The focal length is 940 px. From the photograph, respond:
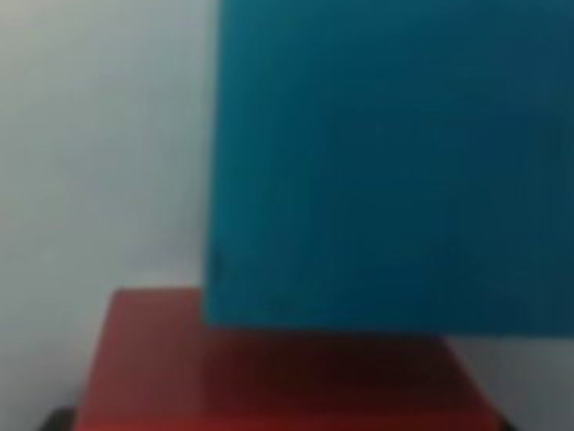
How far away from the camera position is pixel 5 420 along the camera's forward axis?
4.99 inches

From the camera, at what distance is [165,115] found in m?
0.121

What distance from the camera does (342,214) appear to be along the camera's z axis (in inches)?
3.35

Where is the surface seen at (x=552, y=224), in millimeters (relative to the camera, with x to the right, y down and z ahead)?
(24, 1, 88)

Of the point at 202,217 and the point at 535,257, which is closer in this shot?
the point at 535,257

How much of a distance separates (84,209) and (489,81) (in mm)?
59

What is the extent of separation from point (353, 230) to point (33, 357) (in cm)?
5.9

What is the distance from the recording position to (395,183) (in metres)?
0.085

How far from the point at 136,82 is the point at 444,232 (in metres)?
0.050

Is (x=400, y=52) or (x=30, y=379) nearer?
(x=400, y=52)

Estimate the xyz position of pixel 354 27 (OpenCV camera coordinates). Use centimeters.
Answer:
(0.6, -1.6, 8.2)

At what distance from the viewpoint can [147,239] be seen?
0.124 meters

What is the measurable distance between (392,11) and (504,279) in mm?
26

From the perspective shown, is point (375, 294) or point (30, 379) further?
point (30, 379)

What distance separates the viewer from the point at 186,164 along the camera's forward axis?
0.402ft

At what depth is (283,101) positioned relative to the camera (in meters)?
0.083

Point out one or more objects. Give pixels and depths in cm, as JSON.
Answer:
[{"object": "blue cube", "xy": [445, 96], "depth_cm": 8.4}]

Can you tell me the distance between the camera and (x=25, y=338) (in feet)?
0.409
